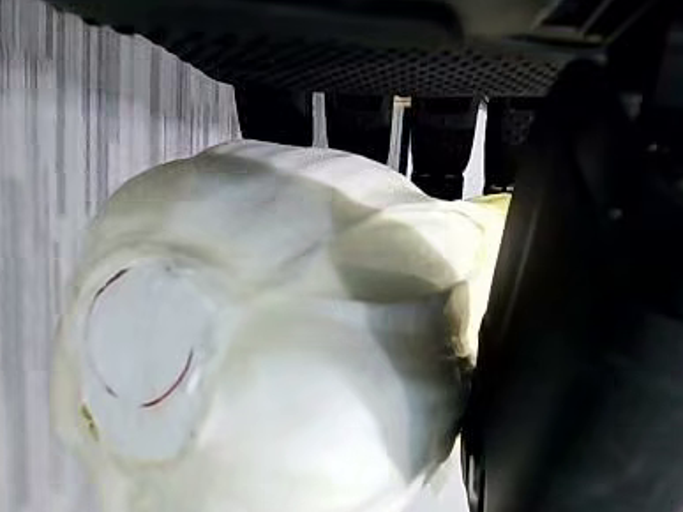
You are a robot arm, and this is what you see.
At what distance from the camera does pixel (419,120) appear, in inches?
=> 5.5 inches.
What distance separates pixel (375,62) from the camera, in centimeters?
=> 8.3 centimeters.
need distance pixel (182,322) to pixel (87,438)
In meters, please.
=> 0.029 meters.
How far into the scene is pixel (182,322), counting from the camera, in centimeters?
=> 9.0 centimeters.
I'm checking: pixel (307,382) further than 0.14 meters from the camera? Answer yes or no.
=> No.
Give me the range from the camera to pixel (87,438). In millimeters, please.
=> 99 millimeters.
